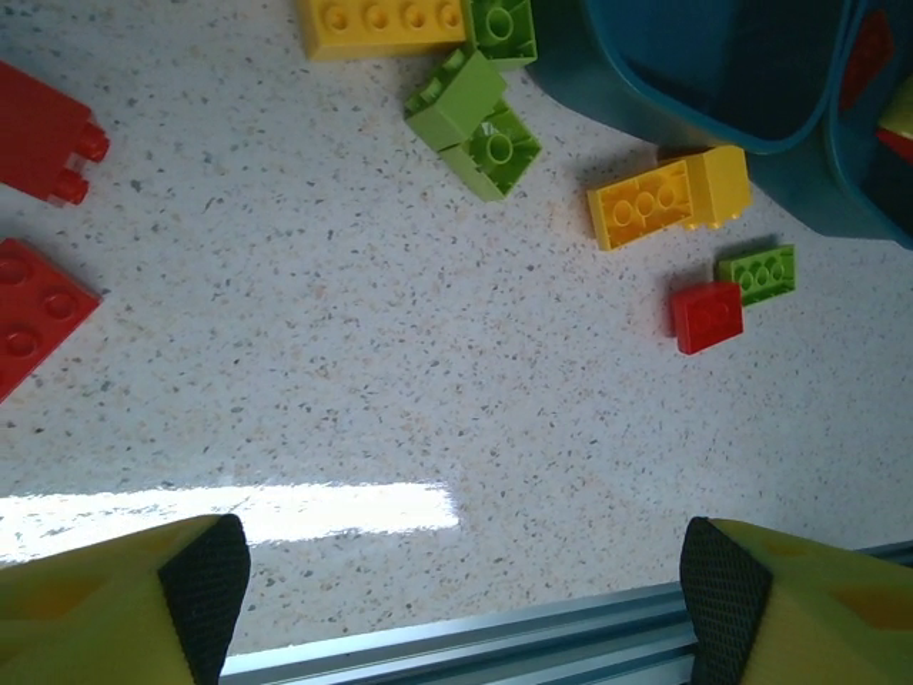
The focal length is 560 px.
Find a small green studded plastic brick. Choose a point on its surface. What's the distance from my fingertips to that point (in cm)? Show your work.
Where the fingertips would meet: at (464, 545), depth ≈ 9.3 cm
Small green studded plastic brick: at (765, 274), depth ≈ 35.7 cm
Ahead = object depth - fingertip depth = 35.7 - 9.3 = 26.4 cm
Right of the fingertips ≈ 19.9 cm
Down from the fingertips ≈ -7.8 cm
Distance = sqrt(ahead^2 + right^2 + down^2) = sqrt(26.4^2 + 19.9^2 + (-7.8)^2) = 34.0 cm
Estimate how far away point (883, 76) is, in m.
0.394
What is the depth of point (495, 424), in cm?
28.8
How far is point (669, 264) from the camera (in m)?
0.330
